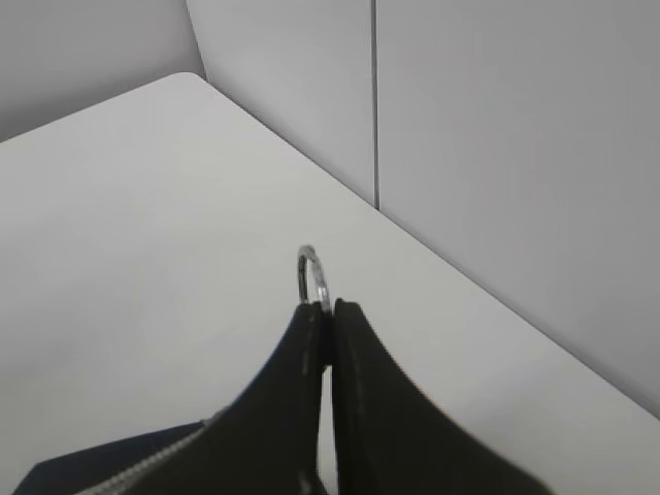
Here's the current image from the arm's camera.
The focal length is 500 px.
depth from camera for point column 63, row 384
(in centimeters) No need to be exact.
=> It's about 39 centimeters away.
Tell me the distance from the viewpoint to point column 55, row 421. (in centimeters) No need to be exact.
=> Depth: 37 centimeters.
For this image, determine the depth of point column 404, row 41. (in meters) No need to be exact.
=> Maybe 0.37 meters.
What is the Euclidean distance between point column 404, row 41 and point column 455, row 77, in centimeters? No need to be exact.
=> I'd say 5 centimeters.
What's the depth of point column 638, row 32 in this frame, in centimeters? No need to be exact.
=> It's roughly 24 centimeters from the lens.
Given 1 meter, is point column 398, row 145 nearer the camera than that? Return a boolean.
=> true
